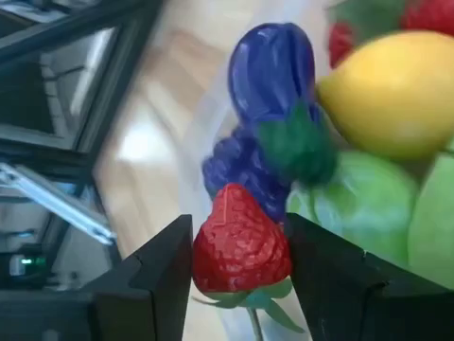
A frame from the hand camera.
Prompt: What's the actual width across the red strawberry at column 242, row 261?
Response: roughly 2.9 centimeters

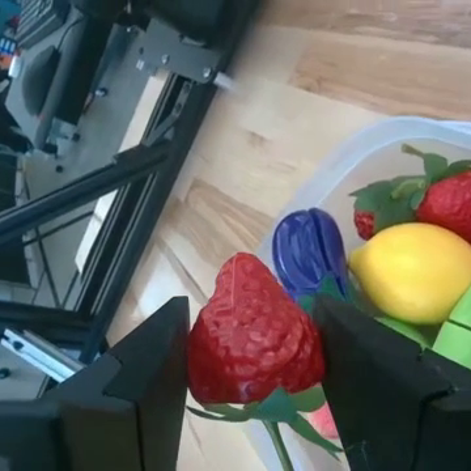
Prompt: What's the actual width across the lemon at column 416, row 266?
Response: roughly 4.2 centimeters

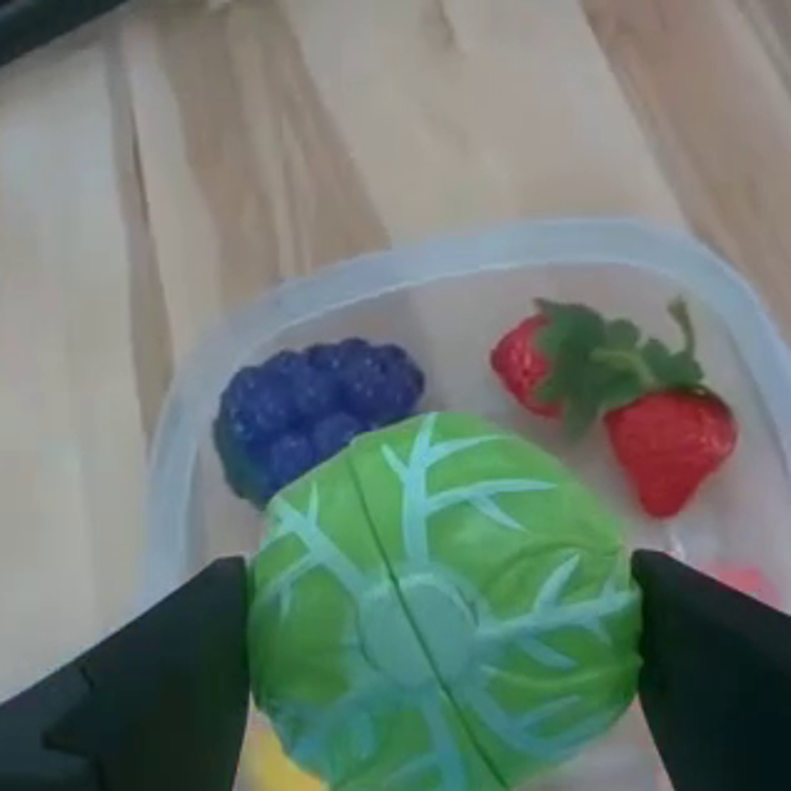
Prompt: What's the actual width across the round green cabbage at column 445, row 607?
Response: roughly 4.7 centimeters

